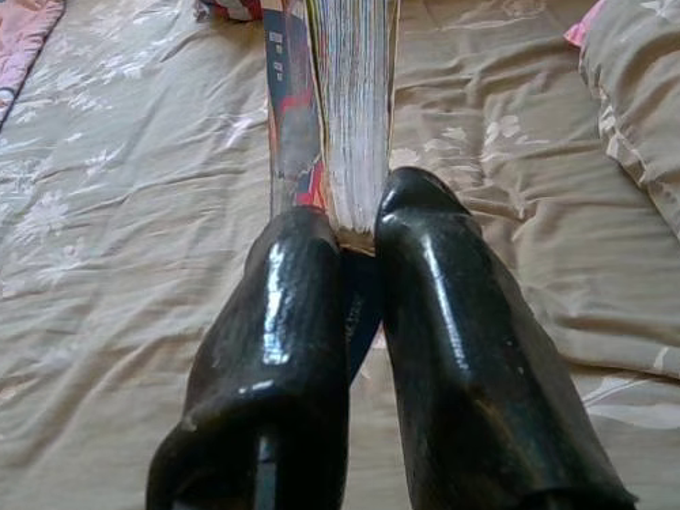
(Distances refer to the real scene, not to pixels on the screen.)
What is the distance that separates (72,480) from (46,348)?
0.15 meters

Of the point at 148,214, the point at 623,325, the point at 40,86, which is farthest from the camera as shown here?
the point at 40,86

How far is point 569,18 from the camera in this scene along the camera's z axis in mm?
685

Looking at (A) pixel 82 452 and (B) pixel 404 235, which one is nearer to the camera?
(B) pixel 404 235

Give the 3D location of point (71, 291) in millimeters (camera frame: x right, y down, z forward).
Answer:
(-287, 39, 576)

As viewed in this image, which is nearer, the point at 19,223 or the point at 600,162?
the point at 600,162

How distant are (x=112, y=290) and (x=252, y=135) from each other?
26.0cm

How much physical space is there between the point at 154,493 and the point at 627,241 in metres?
0.47

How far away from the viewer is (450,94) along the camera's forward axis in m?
0.65

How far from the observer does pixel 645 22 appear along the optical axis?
489 millimetres

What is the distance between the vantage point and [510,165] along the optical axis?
0.56 m

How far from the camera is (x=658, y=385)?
0.37m

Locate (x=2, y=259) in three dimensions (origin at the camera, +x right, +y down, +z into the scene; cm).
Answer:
(-40.0, 0.5, 64.0)

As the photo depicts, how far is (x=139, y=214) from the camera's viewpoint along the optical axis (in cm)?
63.8

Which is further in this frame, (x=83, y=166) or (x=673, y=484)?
(x=83, y=166)

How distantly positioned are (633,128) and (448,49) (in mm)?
305

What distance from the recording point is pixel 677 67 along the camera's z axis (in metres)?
0.45

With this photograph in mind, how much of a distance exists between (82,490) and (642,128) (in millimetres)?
551

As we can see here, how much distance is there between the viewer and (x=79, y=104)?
0.84 metres

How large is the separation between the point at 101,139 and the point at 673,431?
75.2cm

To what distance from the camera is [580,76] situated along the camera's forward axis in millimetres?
615

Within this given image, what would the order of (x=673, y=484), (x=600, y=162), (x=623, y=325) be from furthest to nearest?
1. (x=600, y=162)
2. (x=623, y=325)
3. (x=673, y=484)

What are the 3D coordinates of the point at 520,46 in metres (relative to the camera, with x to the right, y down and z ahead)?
(0.224, -0.259, 0.670)
